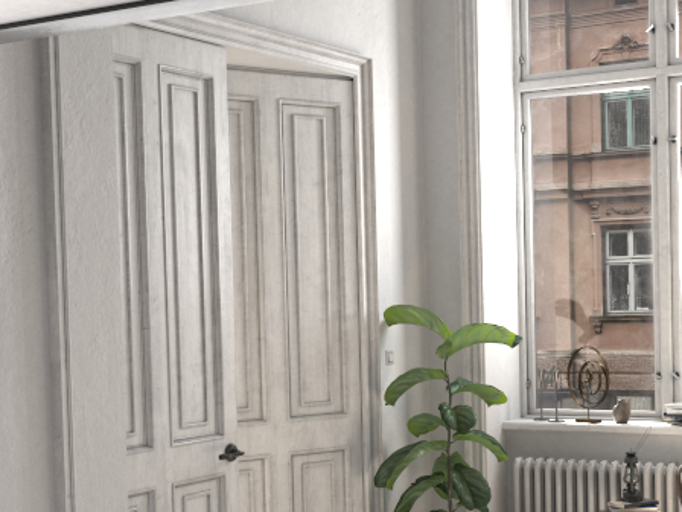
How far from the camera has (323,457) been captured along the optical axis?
6937 millimetres

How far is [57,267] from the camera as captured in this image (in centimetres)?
513

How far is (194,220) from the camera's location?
5.99 metres

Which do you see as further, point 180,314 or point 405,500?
point 405,500

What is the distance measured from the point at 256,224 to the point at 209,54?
1.01 metres

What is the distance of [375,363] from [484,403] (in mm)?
757

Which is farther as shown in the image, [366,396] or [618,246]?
[618,246]

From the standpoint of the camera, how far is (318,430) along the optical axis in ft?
22.7

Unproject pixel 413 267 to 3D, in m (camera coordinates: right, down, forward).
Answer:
(0.41, 0.07, 7.57)

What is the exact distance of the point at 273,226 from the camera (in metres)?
6.80

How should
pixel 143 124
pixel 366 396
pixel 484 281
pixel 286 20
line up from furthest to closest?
pixel 484 281 > pixel 366 396 > pixel 286 20 > pixel 143 124

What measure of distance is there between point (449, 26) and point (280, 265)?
1801 millimetres

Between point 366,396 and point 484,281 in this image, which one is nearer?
point 366,396

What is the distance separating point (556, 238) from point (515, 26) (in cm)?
125

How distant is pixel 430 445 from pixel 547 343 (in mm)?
1212

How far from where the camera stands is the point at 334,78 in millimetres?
7078

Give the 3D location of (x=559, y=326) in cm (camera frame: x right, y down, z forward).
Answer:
(127, 41, 779)

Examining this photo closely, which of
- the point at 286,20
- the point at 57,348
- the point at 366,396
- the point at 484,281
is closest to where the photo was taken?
the point at 57,348

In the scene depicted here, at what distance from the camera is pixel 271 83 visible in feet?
22.4

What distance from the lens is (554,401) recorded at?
25.6ft

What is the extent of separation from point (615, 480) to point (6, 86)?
3.89m

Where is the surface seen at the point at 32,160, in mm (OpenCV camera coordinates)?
(-1146, -350, 5124)

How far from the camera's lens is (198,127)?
19.8 feet
